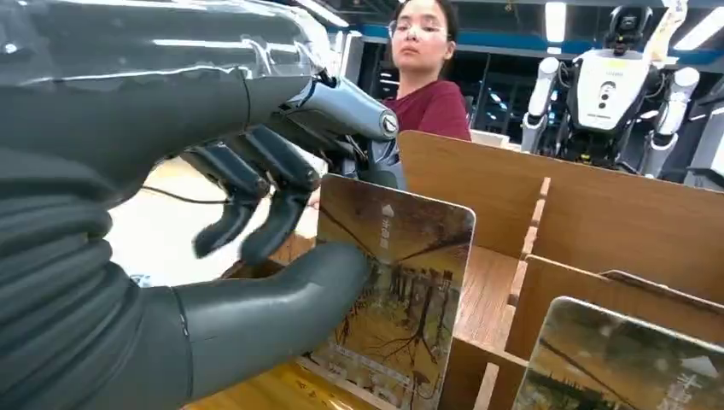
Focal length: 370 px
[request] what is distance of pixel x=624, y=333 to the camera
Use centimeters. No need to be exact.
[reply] I'd estimate 7 cm.
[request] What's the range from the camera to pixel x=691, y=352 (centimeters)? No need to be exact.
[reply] It's 6 cm away.
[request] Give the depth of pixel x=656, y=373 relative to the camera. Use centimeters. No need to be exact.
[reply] 6 cm from the camera.
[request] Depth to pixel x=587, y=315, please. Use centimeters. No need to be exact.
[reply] Around 7 cm.
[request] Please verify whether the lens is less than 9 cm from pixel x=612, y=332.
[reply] yes
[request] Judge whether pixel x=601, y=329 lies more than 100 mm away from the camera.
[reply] no
